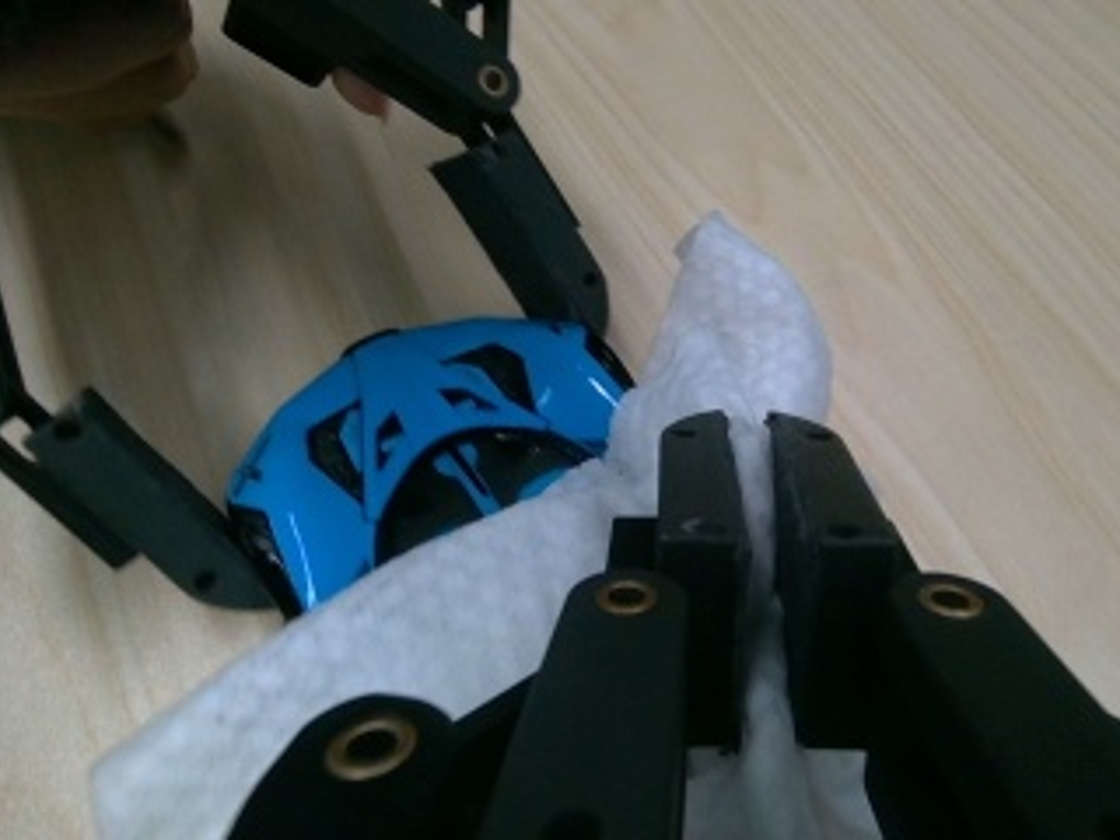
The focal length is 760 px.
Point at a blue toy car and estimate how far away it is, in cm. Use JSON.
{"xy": [453, 411], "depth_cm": 12.9}
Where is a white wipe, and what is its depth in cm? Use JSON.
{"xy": [435, 635], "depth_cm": 7.6}
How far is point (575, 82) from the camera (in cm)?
20.9
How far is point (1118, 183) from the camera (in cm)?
21.6
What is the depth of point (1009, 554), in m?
0.15
